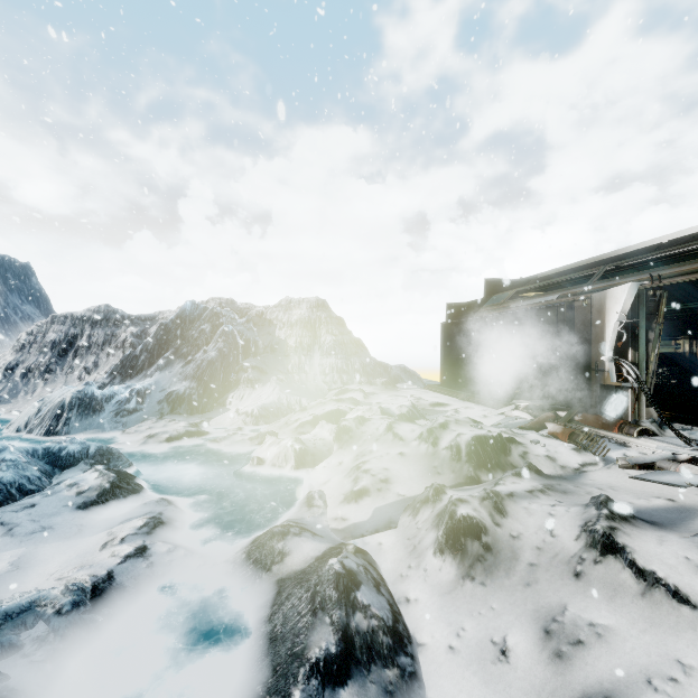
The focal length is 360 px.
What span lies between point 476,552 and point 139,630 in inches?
141

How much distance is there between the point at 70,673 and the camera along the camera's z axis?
10.2 ft

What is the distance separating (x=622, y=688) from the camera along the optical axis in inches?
91.2

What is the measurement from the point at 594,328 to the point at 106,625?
30.5 ft

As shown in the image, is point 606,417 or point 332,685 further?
point 606,417

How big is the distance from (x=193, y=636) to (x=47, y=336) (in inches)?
837

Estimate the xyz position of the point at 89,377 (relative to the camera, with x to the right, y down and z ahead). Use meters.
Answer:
(-13.07, 1.43, 17.90)

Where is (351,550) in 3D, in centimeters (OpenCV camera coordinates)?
(3, 245, 433)

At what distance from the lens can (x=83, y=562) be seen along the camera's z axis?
4.37 m

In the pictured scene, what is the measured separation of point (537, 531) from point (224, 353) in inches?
587

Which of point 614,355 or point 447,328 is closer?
point 614,355

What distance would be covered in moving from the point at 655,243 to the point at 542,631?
427 inches

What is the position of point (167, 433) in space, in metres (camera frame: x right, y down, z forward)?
(-5.37, 2.50, 10.54)

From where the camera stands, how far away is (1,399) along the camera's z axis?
16.1 metres

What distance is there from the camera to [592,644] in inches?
104

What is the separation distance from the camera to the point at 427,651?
3.13 meters

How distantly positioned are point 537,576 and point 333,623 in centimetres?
193

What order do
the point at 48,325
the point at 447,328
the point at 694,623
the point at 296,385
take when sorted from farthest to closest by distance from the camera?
the point at 48,325 → the point at 296,385 → the point at 447,328 → the point at 694,623

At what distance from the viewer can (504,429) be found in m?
6.80

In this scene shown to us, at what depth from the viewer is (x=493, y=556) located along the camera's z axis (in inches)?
145

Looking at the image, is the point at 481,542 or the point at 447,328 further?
the point at 447,328

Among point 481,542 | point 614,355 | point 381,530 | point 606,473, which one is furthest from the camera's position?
point 614,355

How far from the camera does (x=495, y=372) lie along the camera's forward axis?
459 inches
